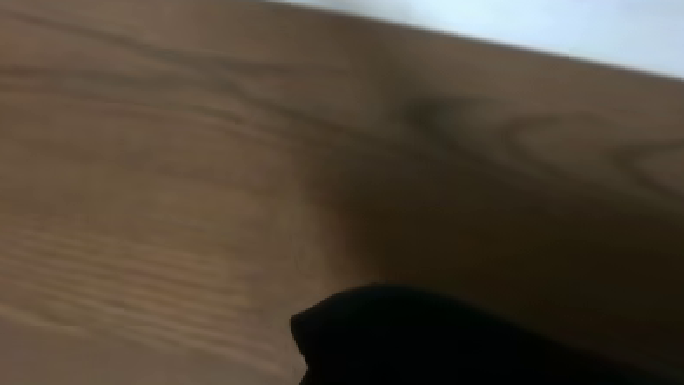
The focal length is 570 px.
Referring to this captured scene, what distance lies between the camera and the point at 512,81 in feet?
1.83

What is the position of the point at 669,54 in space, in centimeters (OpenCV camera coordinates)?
(31.9, -13.4, 54.3)

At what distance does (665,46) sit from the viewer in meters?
0.53

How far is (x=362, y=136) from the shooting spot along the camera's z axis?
52.6 cm

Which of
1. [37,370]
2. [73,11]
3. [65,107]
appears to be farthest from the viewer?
[73,11]

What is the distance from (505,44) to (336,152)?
0.21 metres

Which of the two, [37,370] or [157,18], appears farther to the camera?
[157,18]

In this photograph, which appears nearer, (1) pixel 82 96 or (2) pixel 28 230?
(2) pixel 28 230

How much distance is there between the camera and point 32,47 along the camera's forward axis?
0.55m

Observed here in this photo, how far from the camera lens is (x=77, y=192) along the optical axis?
49.1 cm

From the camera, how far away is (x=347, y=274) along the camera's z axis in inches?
18.72

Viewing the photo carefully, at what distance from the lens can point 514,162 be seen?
0.52 meters

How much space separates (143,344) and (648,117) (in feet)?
1.66

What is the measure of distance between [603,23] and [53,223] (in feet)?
1.72

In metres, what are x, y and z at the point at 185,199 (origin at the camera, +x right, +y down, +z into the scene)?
(-0.136, 0.006, 0.494)

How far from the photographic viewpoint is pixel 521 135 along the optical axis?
1.755 ft

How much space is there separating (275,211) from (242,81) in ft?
0.45

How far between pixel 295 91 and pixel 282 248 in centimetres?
15.5

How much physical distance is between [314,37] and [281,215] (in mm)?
191

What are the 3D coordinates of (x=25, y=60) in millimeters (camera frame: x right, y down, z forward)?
(-301, -126, 539)

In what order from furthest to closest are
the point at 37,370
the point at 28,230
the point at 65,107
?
1. the point at 65,107
2. the point at 28,230
3. the point at 37,370

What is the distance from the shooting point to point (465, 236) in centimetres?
49.3
